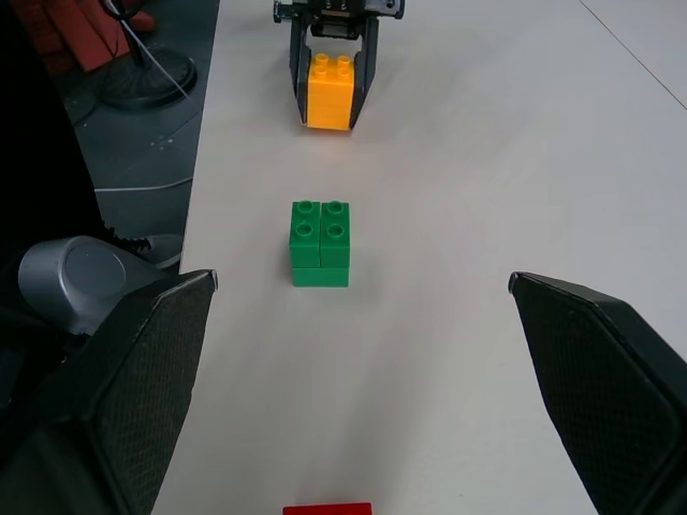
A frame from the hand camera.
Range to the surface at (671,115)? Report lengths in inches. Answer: I'd estimate 13.2 in.
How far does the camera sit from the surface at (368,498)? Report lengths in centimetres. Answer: It's 17.3 cm away.
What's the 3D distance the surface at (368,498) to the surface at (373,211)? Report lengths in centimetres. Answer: Estimated: 16.1 cm.
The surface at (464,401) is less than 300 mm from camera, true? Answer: Yes
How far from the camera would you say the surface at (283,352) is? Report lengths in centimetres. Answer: Looks like 21.4 cm.
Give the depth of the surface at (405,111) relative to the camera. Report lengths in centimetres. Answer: 33.5 cm, roughly.
